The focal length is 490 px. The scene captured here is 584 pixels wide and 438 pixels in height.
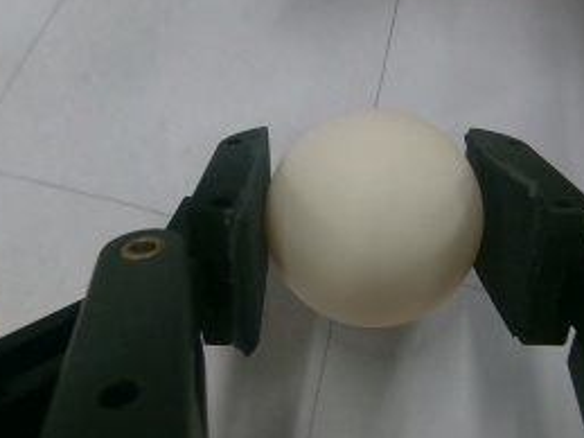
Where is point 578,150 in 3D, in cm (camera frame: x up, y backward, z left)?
(1.9, -13.1, -8.1)

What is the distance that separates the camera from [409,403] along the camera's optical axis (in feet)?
0.334

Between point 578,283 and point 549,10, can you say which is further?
point 549,10

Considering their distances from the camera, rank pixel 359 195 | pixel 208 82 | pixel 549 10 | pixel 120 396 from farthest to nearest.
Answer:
pixel 549 10
pixel 208 82
pixel 359 195
pixel 120 396

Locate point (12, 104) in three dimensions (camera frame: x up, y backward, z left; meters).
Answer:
(0.029, -0.128, 0.069)

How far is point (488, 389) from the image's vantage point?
0.104 metres

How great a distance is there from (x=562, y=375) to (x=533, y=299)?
4.7 centimetres

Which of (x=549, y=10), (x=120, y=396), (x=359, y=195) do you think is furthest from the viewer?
(x=549, y=10)

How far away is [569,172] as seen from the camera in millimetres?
128

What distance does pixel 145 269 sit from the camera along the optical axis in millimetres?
69

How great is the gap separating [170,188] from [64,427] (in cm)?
7.9

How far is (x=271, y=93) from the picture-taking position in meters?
0.134

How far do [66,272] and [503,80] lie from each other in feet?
0.418

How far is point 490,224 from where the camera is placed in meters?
0.082

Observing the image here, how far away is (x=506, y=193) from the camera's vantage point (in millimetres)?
76

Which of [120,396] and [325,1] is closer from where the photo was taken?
[120,396]

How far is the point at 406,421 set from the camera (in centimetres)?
10.0

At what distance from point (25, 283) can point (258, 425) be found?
0.058 m

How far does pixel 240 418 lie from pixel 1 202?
7.3cm

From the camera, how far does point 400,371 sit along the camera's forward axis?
105mm

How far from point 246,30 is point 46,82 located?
2.17 inches

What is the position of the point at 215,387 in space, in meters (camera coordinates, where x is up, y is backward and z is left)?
(-0.034, -0.102, 0.015)
